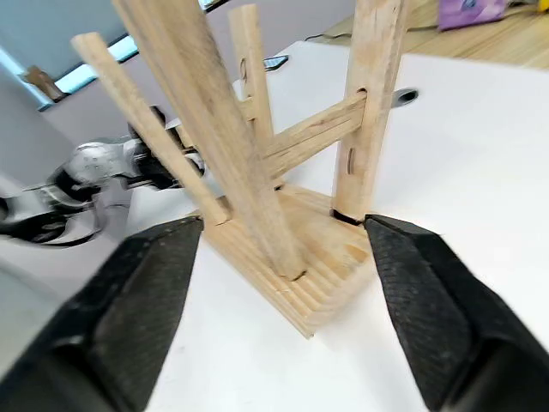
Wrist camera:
Question: I'd like the distance from the camera to the surface at [57, 183]. (Unit: inches) Just the number.
Answer: 15.6

Question: Checking: how far is the surface at [9, 334] from my camera right now in inches? Just the number.
Answer: 10.0

Question: What's the straight distance from the surface at [57, 183] over to the surface at [154, 255] in inches? Just the number.
Answer: 17.9

Question: The surface at [57, 245] or the surface at [154, 255], farther from camera?
Answer: surface at [57, 245]

Question: Tell me if the surface at [147, 376] is nearer to the camera than 6 inches. Yes or no?
Answer: yes

